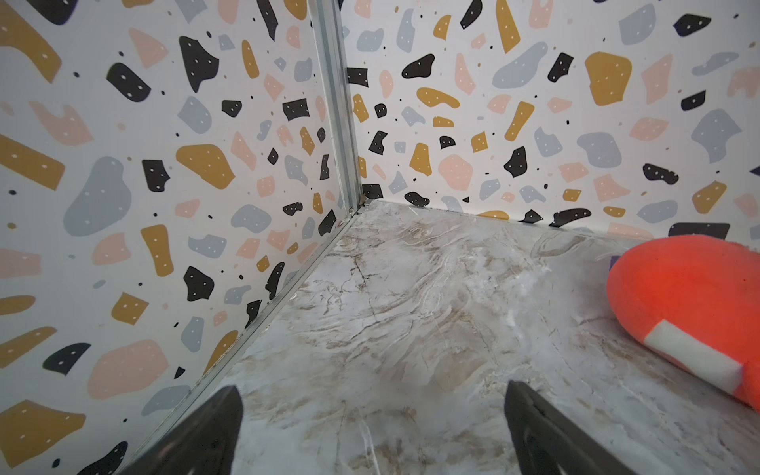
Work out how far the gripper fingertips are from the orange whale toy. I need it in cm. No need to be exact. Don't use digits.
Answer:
twenty-six centimetres
